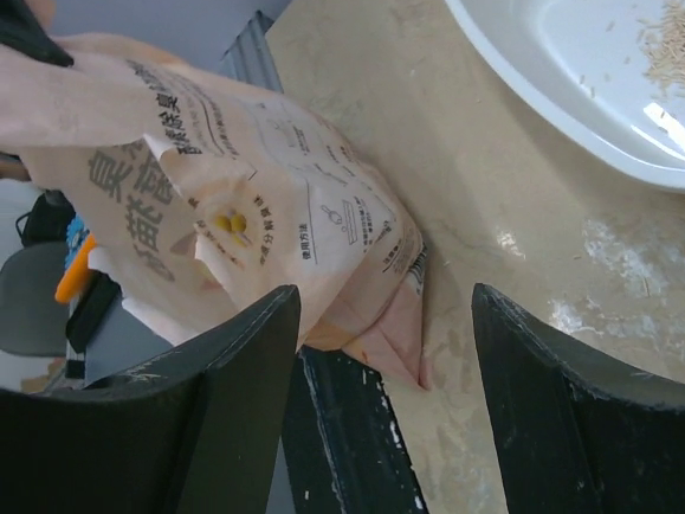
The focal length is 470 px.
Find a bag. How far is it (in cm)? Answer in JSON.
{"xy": [217, 192], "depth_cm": 21.5}
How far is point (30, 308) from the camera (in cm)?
119.5
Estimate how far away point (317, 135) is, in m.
0.320
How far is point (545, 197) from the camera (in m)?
0.303
